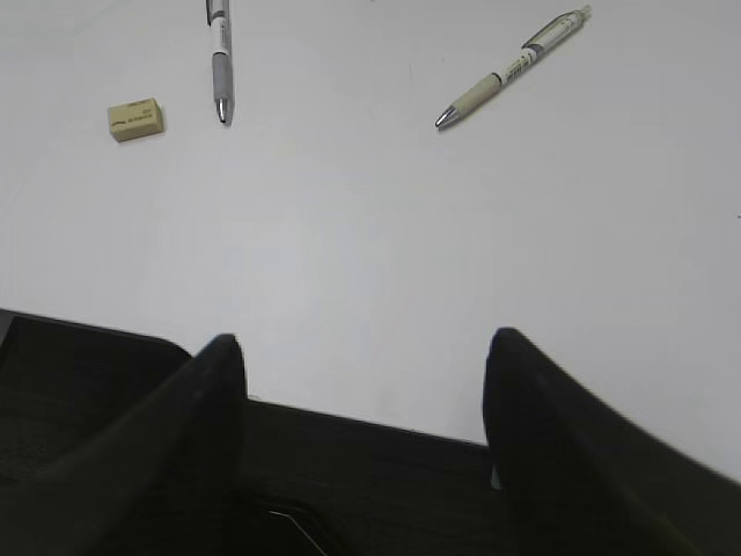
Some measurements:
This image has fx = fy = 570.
Question: Tell me the width of the eraser in the real world. Tell me briefly.
Answer: Approximately 23 millimetres.

Question: What size is the eraser along its longest edge? Answer in a sentence.
Answer: I'd say 33 millimetres.

Question: Any idea how far the eraser at 132,121 is from the pen at 570,22? Tell me briefly.
Answer: Best guess: 306 millimetres.

